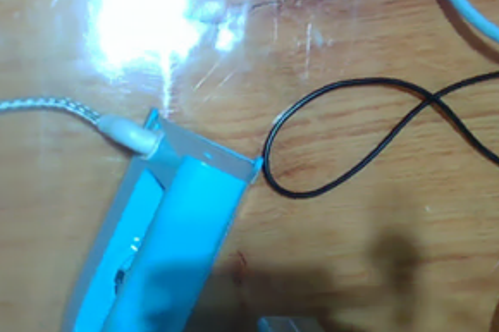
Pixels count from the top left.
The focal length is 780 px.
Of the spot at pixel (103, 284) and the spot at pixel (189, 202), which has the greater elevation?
The spot at pixel (189, 202).

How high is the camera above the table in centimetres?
About 42.7 cm.

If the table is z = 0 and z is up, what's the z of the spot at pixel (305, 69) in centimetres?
About 0.0 cm.

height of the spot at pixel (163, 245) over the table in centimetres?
About 8.4 cm.

